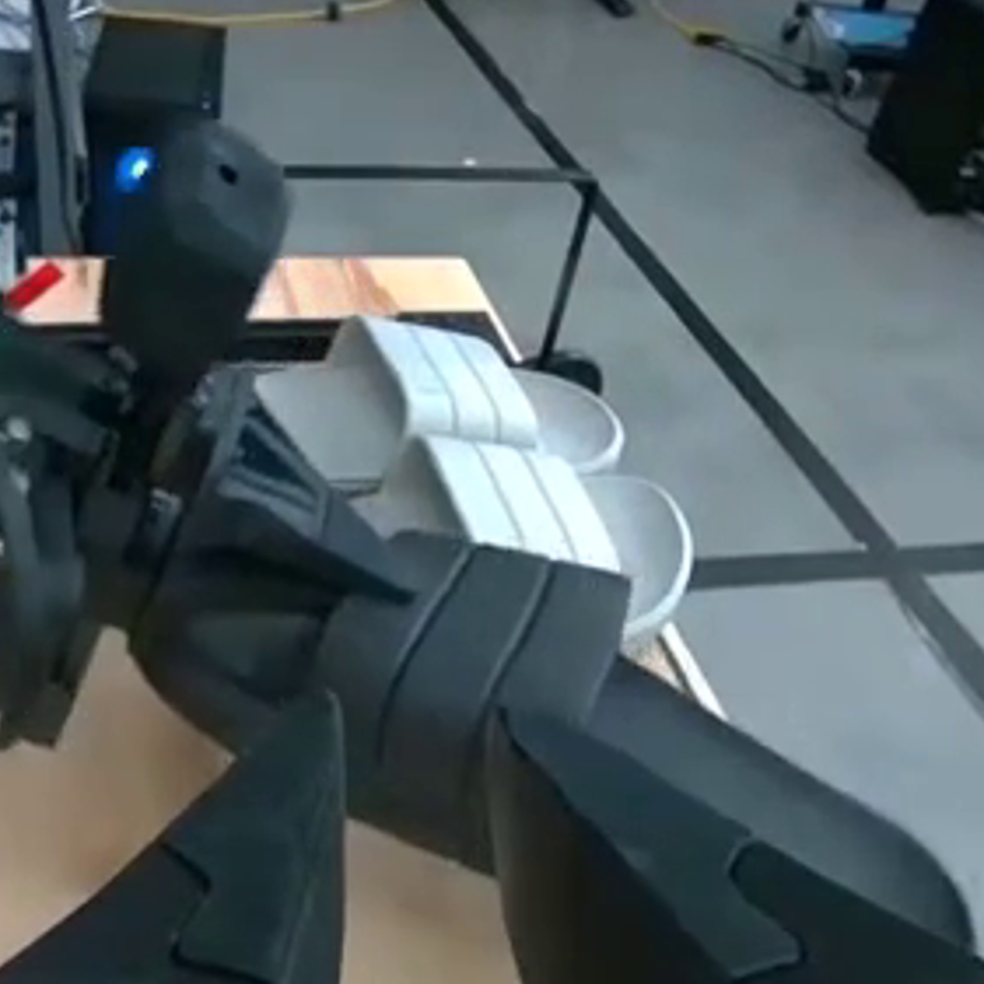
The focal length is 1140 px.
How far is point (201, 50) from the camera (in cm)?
209.5
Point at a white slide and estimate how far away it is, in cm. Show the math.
Position in the image: (492, 495)
Opposite edges: (404, 455), (683, 586)
Apparent span = √((683 - 404)² + (586 - 455)²) = 308 px
True span ≈ 13.4 cm
Distance = focal length · true span / apparent span = 1140 · 13.4 / 308 = 49.6 cm
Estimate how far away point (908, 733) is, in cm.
174.8
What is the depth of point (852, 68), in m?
3.967
